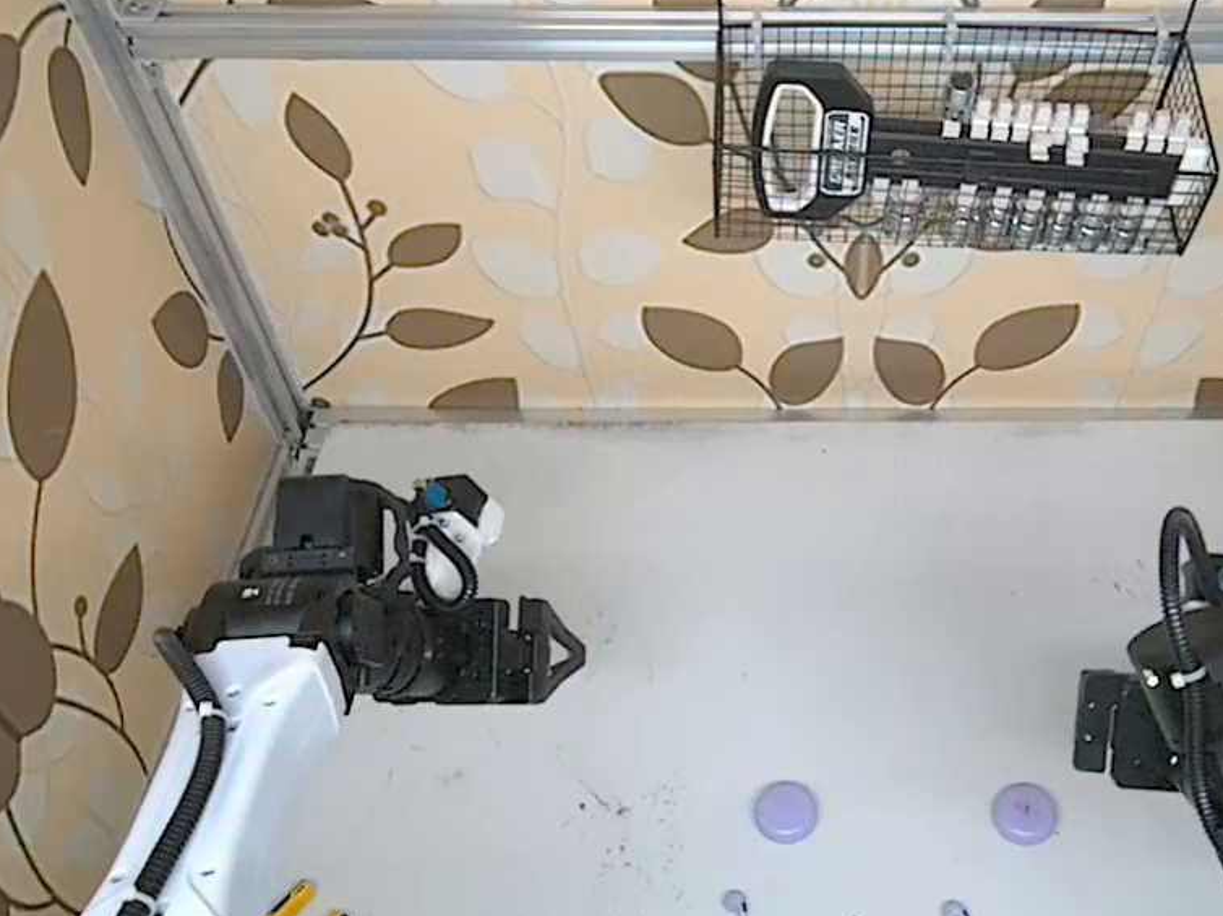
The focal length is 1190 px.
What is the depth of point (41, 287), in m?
0.88
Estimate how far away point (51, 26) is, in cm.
89.4
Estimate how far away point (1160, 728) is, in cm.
63.0
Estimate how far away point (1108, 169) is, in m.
0.83
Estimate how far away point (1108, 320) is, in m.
1.17
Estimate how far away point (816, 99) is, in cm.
81.9
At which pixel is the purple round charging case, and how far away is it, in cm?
(785, 811), 94.1 cm
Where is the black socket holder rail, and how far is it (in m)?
(824, 146), 0.849 m
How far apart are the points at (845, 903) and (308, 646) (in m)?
0.49
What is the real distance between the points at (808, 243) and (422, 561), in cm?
52.4
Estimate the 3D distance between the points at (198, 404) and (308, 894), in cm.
50.0
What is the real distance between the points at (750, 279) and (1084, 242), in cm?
35.1
